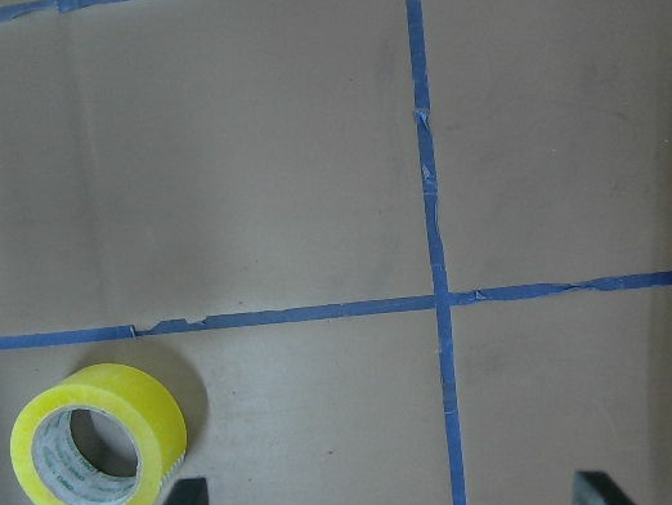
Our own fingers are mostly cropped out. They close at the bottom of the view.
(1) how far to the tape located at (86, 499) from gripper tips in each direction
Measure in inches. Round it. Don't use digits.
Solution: left: eight inches, then down: five inches, then forward: ten inches
